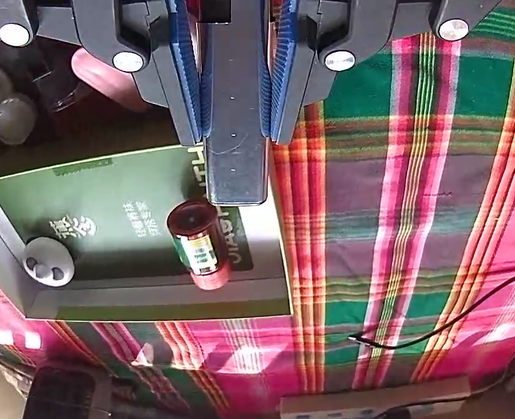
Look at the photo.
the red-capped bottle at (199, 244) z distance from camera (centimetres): 21.8
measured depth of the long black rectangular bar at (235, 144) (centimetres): 12.5
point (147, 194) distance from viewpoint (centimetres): 23.5
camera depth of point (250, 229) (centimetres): 25.1
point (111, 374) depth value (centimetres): 44.4
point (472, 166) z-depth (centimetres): 21.1
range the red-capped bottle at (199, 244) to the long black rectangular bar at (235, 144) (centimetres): 10.6
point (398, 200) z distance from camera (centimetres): 23.2
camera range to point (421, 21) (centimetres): 7.1
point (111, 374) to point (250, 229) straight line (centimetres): 34.1
